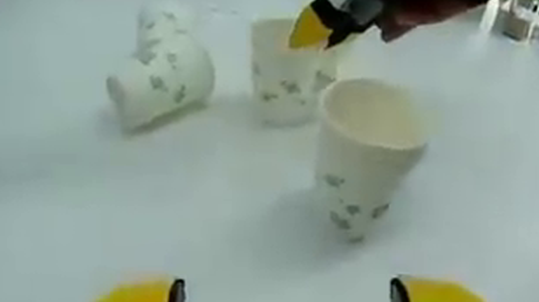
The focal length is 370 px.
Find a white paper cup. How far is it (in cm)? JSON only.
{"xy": [170, 79], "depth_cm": 31.2}
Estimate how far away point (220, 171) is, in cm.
30.0
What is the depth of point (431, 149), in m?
0.358
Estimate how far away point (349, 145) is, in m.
0.201
